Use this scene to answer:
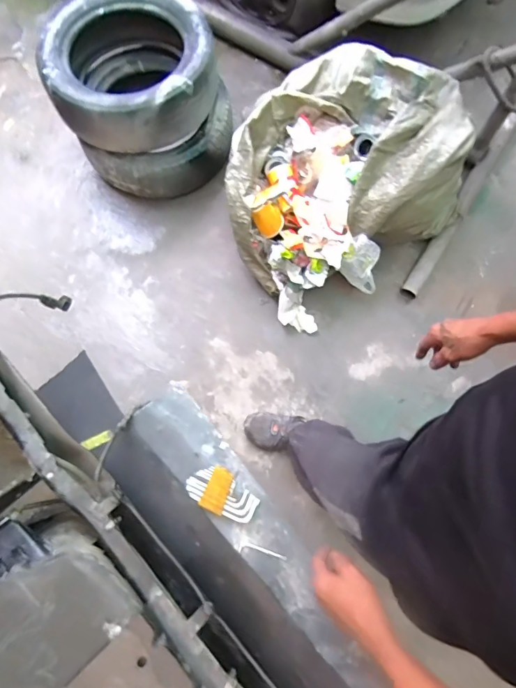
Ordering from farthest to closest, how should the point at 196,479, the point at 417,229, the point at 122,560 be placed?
the point at 417,229, the point at 196,479, the point at 122,560

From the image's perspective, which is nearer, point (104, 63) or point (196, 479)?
point (196, 479)

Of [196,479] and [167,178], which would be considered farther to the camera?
[167,178]

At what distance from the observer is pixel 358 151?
1298 millimetres

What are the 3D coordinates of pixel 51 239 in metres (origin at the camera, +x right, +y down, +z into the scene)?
(-0.743, -0.376, 1.489)

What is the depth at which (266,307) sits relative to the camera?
1420 mm

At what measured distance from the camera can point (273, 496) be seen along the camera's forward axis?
4.059 ft

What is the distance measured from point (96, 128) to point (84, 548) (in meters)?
1.228

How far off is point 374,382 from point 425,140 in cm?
73.7

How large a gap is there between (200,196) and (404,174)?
0.698 m

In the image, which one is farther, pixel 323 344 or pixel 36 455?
pixel 323 344

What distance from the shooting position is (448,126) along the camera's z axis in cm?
115.1

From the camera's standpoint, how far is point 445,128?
3.782ft

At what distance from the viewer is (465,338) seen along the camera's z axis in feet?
1.978

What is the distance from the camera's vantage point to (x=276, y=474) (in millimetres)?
1278

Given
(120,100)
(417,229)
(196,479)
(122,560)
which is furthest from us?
(417,229)

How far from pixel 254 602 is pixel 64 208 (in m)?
1.440

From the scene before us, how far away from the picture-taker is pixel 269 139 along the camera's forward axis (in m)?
1.283

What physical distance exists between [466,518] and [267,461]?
0.980 metres

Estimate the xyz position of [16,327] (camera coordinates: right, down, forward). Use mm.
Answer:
(-777, -53, 1328)

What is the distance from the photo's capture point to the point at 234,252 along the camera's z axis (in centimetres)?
141.6

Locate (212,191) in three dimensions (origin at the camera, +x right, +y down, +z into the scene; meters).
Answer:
(-0.164, -0.546, 1.478)

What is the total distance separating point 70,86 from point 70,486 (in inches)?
47.18
